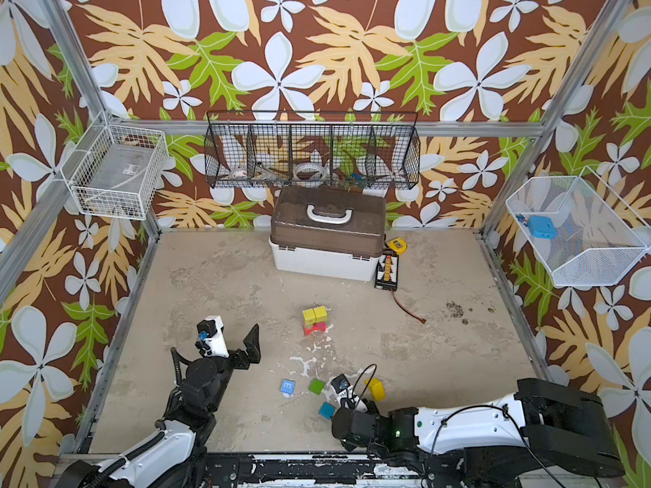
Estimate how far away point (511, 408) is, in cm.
47.4
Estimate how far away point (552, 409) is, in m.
0.491
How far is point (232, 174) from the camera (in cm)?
97.0
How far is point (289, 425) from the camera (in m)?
0.828
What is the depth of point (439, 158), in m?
1.047
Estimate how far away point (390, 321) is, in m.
1.005
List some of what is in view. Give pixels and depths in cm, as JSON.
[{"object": "yellow-green small cube", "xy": [320, 313], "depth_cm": 91.9}, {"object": "blue letter cube", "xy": [287, 385], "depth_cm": 87.0}, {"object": "red wood block", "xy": [316, 326], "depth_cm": 95.5}, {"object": "brown lid storage box", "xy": [334, 233], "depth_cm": 93.5}, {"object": "blue object in basket", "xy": [541, 226], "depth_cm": 86.9}, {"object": "black wire basket", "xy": [251, 148], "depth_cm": 98.3}]
